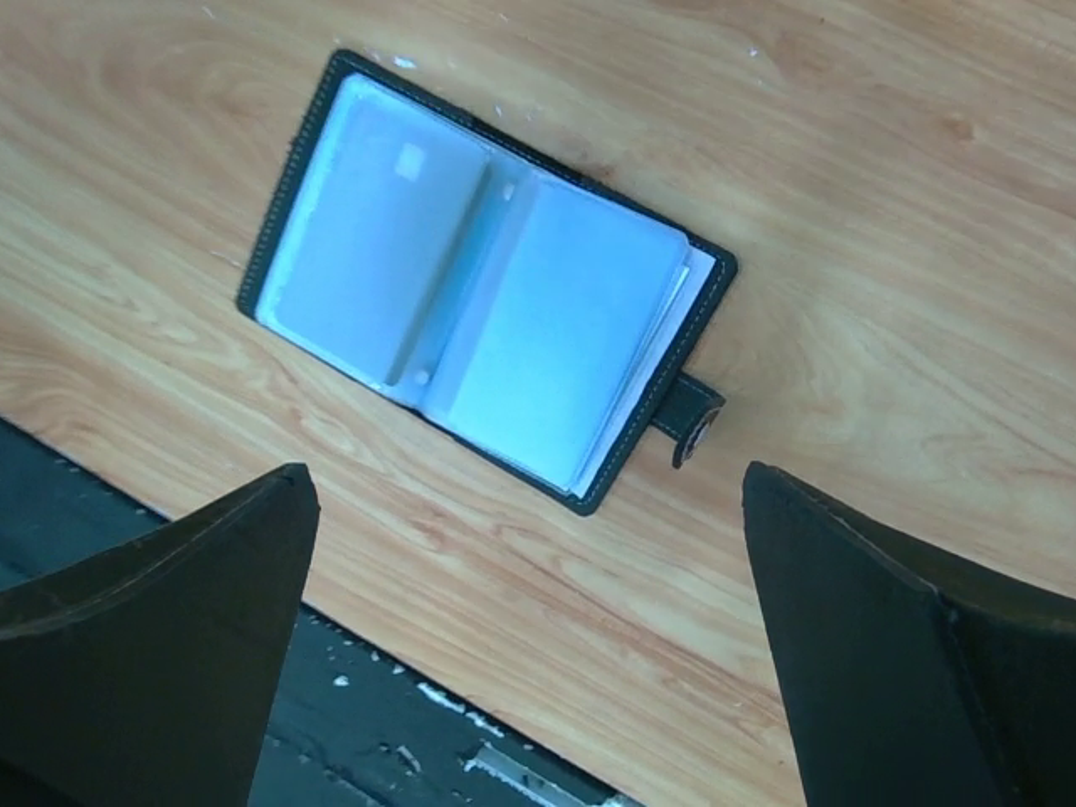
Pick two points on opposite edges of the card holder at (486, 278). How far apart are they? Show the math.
Physical size: about 10.0 cm
Edges: (425, 417), (560, 163)
Size in pixels = sqrt((560 - 425)^2 + (417 - 163)^2) = 288 px
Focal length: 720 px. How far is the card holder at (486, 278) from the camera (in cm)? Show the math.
Depth = focal length * physical size / size in pixels = 720 * 10.0 / 288 = 25.0 cm
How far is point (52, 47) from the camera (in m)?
0.282
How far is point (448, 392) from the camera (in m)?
0.258
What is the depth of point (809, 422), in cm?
23.6
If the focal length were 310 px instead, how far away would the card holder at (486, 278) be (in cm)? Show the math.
Depth = focal length * physical size / size in pixels = 310 * 10.0 / 288 = 10.8 cm
